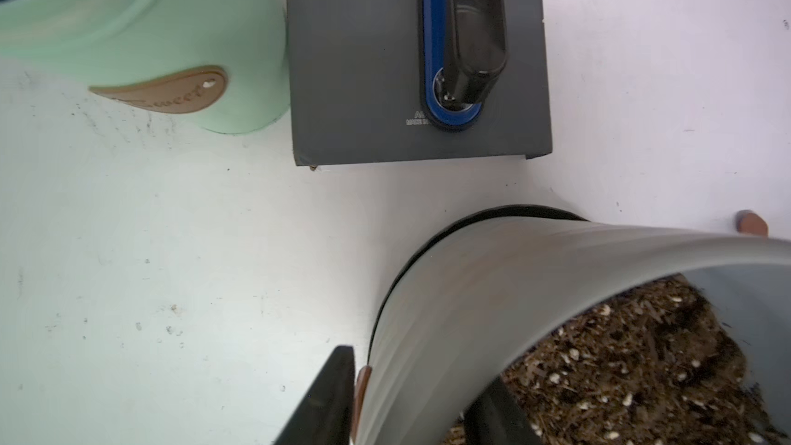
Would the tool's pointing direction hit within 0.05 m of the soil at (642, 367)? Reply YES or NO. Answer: NO
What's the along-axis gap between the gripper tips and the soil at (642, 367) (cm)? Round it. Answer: 3 cm
